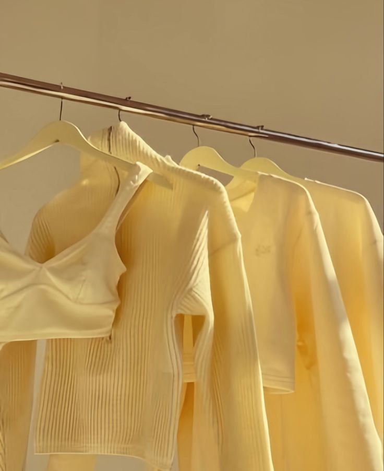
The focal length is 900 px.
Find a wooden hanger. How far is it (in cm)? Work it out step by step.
Position in the image: (213, 163)
Endpoints: (185, 154), (256, 176)
Size in pixels = √((256 - 185)² + (176 - 154)²) = 74 px
Real size ≈ 16.8 cm
Distance from the camera = focal length · real size / size in pixels = 900 · 16.8 / 74 = 204.3 cm
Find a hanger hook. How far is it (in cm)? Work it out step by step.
Position in the image: (61, 103)
Endpoints: (60, 120), (61, 82)
Size in pixels = √((61 - 60)² + (120 - 82)²) = 38 px
Real size ≈ 8.1 cm
Distance from the camera = focal length · real size / size in pixels = 900 · 8.1 / 38 = 191.8 cm
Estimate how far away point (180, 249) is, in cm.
173.3
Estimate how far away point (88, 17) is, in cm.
254.7
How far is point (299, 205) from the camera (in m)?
1.896
